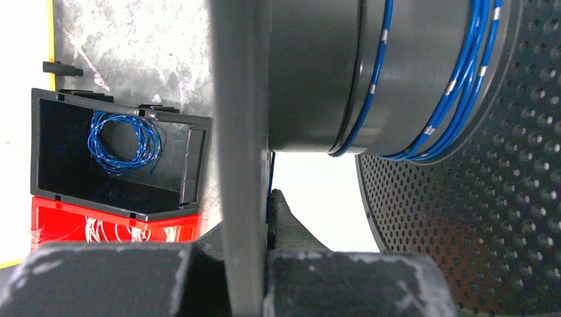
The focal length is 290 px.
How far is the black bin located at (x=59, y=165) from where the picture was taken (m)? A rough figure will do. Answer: 0.33
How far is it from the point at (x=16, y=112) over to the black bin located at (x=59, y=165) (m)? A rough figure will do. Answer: 0.08
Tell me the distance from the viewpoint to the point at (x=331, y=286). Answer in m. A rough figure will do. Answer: 0.03
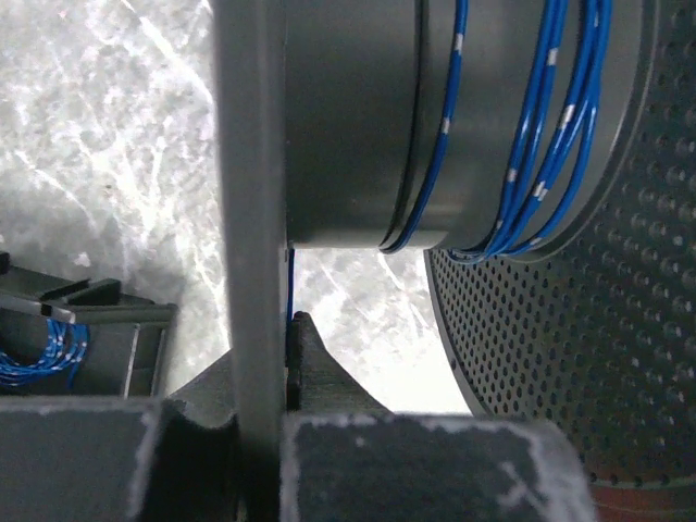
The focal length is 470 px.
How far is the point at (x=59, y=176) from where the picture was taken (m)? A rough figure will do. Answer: 0.32
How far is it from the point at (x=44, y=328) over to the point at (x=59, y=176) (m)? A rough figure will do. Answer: 0.12
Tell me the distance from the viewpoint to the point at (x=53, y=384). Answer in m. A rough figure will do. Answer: 0.34
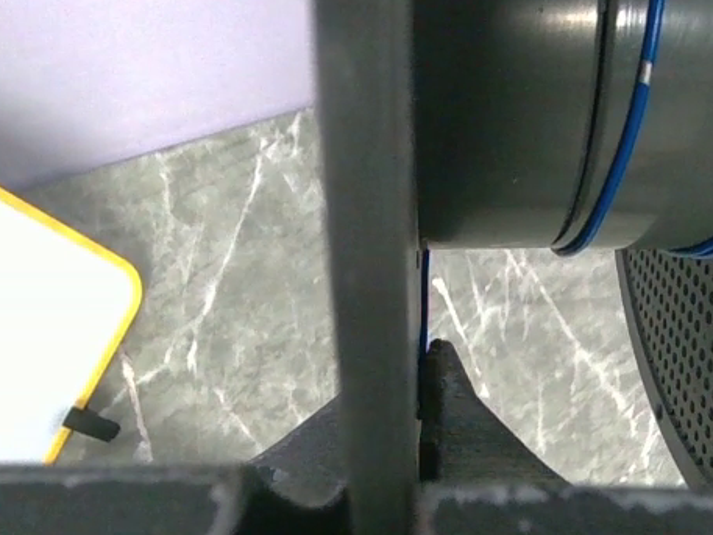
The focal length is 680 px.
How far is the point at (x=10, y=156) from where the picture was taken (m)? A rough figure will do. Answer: 0.49
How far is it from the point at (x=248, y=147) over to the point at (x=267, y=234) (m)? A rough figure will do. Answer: 0.07
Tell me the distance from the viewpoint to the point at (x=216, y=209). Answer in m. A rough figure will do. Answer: 0.51
